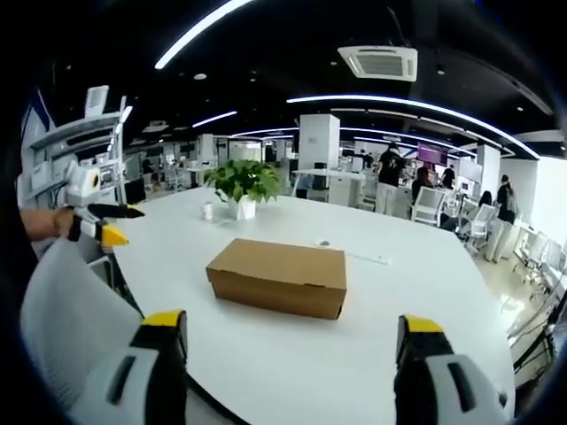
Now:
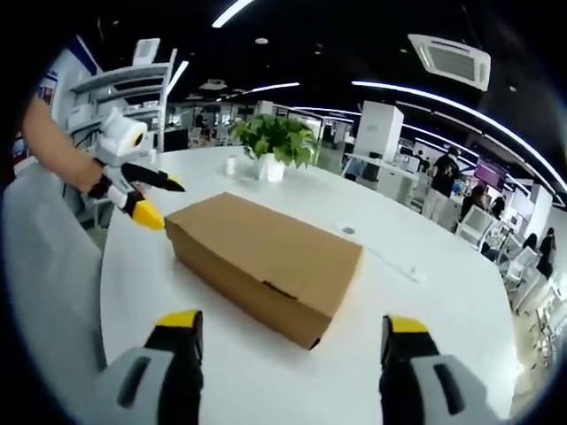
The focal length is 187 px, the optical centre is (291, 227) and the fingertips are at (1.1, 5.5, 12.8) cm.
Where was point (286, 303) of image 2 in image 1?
[318, 292]
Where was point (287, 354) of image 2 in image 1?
[318, 327]
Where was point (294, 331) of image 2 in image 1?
[322, 310]
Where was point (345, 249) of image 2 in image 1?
[333, 255]
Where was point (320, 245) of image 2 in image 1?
[320, 257]
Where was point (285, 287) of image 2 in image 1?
[315, 283]
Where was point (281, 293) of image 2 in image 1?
[314, 286]
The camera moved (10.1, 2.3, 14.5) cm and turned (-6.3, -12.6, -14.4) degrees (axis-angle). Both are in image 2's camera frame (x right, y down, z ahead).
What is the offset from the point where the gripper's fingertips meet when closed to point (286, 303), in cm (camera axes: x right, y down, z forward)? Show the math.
Match in image 1: (318, 292)
Lens distortion: small
Without the rotation = (318, 292) rotated by (6.3, 12.6, 14.4) degrees = (345, 282)
Shift in x = 345 − 286 = 59 px
Pixels from centre = 345 − 291 = 54 px
Depth = (focal length × move right − pixels from centre × move ahead) / shift = (187 × 10.1 − 54 × 14.5) / 59 = (1888.7 − 783) / 59 = 1105.7 / 59 = 18.7 cm
Right of the camera ≈ -0.5 cm
Down from the camera ≈ 8.0 cm
Offset = (right, down, depth) − fingertips = (-0.5, 8.0, 18.7) − (1.1, 5.5, 12.8) = (-1.6, 2.5, 5.9) cm
Between the fingers? no
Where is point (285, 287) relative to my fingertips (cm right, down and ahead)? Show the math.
Match in image 1: (315, 283)
Lens distortion: small
Without the rotation = (315, 283) rotated by (6.3, 12.6, 14.4) degrees = (344, 273)
Shift in x = 344 − 285 = 59 px
Pixels from centre = 344 − 291 = 53 px
Depth = (focal length × move right − pixels from centre × move ahead) / shift = (187 × 10.1 − 53 × 14.5) / 59 = (1888.7 − 768.5) / 59 = 1120.2 / 59 = 19.0 cm
Right of the camera ≈ -0.6 cm
Down from the camera ≈ 6.3 cm
Offset = (right, down, depth) − fingertips = (-0.6, 6.3, 19.0) − (1.1, 5.5, 12.8) = (-1.7, 0.8, 6.2) cm
Between the fingers? no
